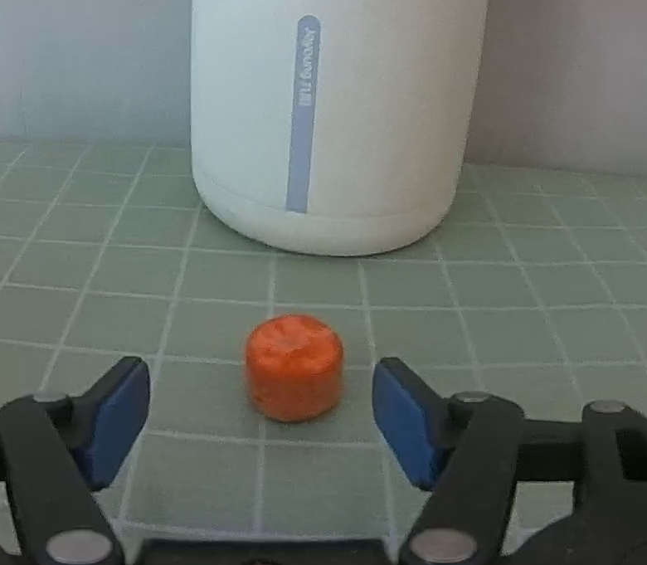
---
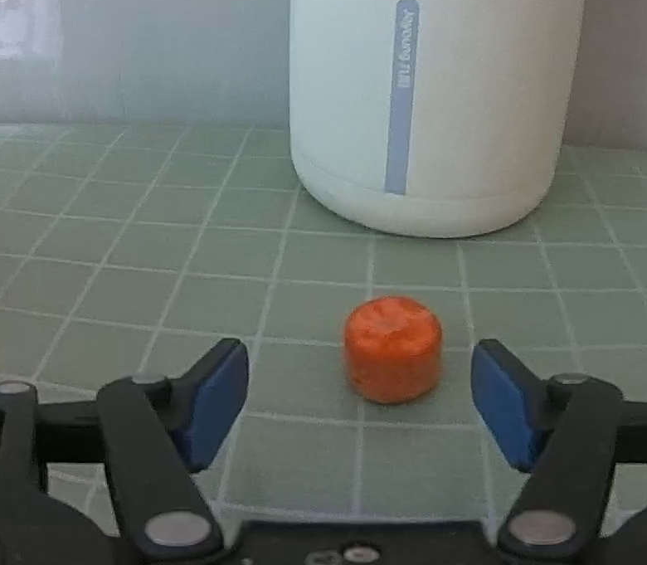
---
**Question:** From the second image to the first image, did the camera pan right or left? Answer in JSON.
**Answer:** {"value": "right"}

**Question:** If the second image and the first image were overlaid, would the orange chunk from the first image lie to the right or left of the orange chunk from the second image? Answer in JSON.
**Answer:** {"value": "left"}

